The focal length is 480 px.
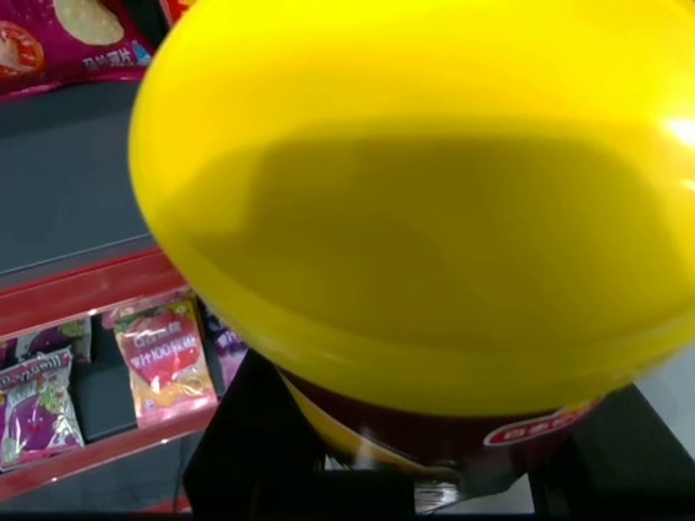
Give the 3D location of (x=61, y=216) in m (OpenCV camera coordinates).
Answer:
(-0.208, -0.032, 0.360)

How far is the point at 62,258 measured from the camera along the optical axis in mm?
340

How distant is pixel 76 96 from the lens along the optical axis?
43.1cm

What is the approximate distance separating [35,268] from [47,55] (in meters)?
0.18

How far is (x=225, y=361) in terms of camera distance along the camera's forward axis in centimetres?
70.6

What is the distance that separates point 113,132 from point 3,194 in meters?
0.09

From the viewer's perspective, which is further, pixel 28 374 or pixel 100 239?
pixel 28 374

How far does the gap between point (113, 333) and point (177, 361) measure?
0.365 ft

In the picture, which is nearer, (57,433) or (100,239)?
(100,239)

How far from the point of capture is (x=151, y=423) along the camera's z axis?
68.0 centimetres

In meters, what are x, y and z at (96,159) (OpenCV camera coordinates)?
(-0.199, -0.080, 0.392)

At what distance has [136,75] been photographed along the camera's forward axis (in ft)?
1.44

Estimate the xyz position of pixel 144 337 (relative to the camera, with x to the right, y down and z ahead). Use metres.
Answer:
(-0.291, 0.112, 0.702)

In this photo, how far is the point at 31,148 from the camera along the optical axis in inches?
15.72

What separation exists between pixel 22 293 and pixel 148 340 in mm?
378

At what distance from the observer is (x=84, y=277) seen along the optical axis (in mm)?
341

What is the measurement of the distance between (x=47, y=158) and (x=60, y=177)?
0.084ft

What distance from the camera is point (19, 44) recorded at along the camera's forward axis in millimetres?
383

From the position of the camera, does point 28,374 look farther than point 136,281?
Yes

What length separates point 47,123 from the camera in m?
0.41

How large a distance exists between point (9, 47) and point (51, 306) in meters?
0.20
